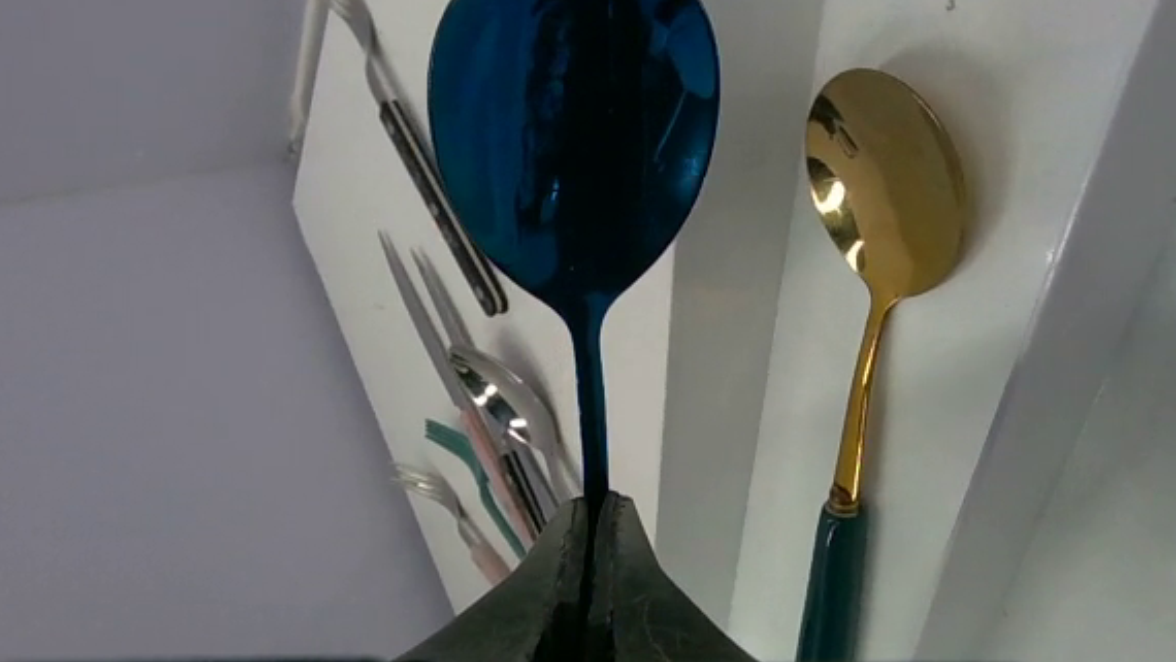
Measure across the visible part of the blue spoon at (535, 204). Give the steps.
Real span: about 3.5 cm
Endpoints: (441, 175), (668, 246)
Apparent span = sqrt((668 - 441)^2 + (246 - 175)^2) = 238 px
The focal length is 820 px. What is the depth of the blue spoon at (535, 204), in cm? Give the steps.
Depth = focal length * real span / apparent span = 820 * 3.5 / 238 = 12.1 cm
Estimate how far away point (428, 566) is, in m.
0.658
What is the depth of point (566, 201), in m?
0.120
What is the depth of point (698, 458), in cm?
22.0
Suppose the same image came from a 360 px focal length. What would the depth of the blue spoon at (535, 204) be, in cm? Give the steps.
Depth = focal length * real span / apparent span = 360 * 3.5 / 238 = 5.3 cm
